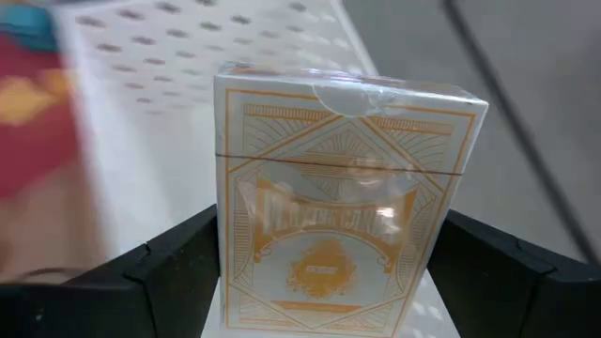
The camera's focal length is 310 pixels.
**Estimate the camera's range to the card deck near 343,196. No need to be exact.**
The card deck near 343,196 sits about 9 cm away.

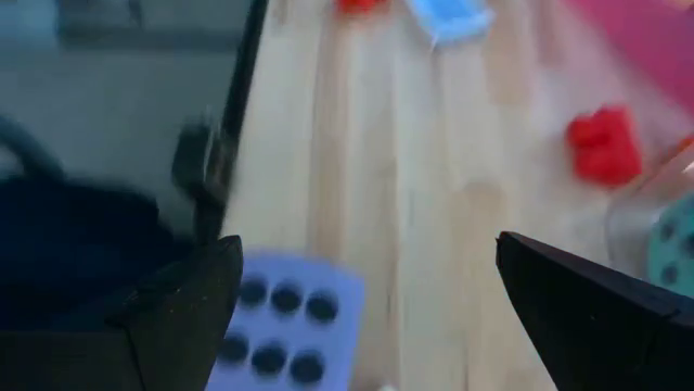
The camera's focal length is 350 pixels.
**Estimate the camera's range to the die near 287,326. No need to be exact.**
The die near 287,326 sits about 18 cm away.

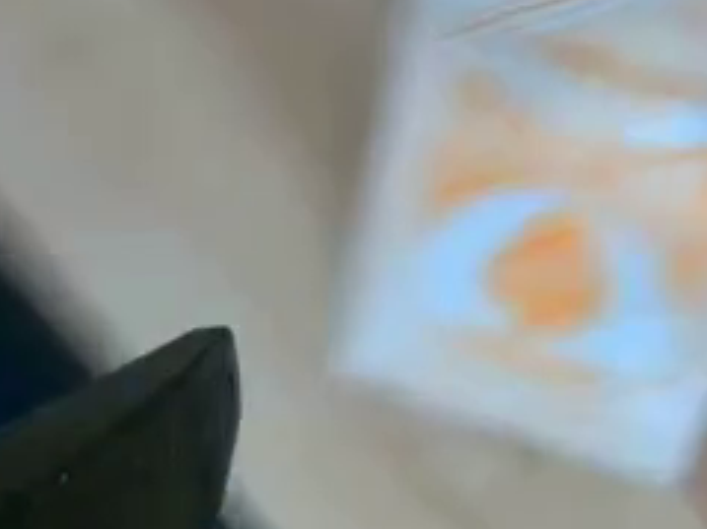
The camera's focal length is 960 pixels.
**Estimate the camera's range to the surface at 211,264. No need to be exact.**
The surface at 211,264 sits about 21 cm away.

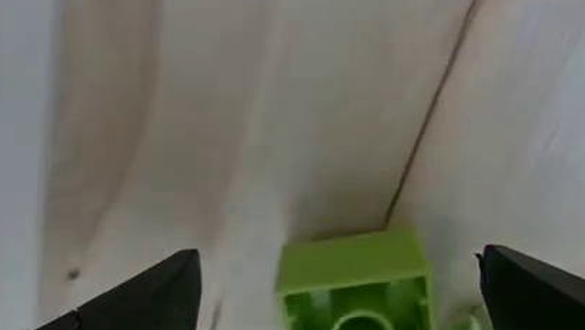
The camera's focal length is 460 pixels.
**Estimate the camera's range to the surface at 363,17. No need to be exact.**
The surface at 363,17 sits about 10 cm away.

